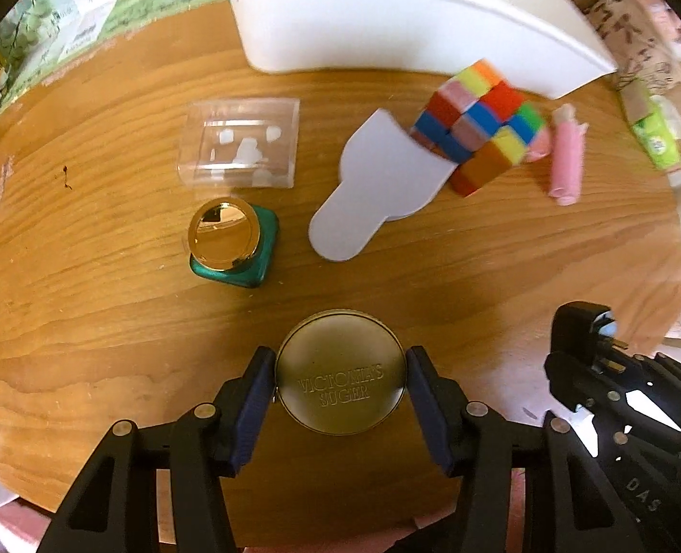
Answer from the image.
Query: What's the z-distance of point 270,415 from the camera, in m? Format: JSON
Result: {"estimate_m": 0.147}
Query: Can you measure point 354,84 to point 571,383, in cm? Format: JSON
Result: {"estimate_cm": 21.8}
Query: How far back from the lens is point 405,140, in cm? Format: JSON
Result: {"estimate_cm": 14.2}
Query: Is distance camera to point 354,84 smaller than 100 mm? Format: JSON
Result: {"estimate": false}
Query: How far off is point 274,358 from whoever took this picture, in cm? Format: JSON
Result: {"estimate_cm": 11.1}
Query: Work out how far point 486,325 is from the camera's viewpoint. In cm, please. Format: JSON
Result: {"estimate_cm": 16.9}
